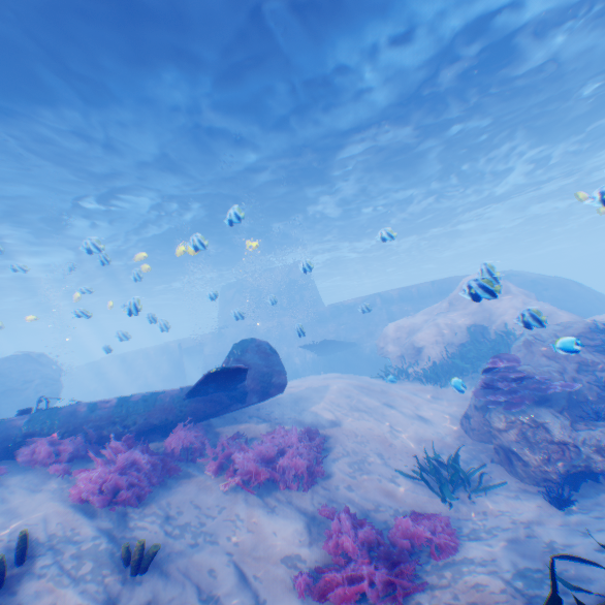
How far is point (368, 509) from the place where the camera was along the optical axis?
7.22 m

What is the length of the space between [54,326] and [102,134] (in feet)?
176

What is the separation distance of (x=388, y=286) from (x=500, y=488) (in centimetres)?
7082

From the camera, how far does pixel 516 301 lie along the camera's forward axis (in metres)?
15.8

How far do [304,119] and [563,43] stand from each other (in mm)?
9363

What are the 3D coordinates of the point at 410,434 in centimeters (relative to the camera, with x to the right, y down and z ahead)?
(323, 395, 986)

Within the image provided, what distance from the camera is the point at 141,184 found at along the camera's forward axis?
16.0 meters

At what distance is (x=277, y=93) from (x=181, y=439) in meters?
11.5

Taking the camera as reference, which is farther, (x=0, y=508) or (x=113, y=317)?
(x=113, y=317)

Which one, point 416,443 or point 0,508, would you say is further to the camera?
point 416,443

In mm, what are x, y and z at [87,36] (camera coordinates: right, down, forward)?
(-5595, -6901, 8665)

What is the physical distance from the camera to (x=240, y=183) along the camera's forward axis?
17.6m

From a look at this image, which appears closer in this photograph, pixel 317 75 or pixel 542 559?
pixel 542 559

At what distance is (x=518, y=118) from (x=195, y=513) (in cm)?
2029

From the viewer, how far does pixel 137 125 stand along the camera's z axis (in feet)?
39.8

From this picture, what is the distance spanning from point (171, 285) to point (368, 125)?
99.9ft

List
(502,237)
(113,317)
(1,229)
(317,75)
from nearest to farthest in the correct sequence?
(317,75) → (1,229) → (502,237) → (113,317)

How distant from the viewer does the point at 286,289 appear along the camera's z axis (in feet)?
95.4

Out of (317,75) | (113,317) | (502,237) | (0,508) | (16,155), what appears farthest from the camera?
(113,317)

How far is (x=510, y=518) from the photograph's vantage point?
6.39 meters

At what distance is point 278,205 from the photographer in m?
21.3

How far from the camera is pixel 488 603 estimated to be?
13.8 feet

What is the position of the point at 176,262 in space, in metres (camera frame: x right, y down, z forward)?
(-11.40, -3.56, 29.76)
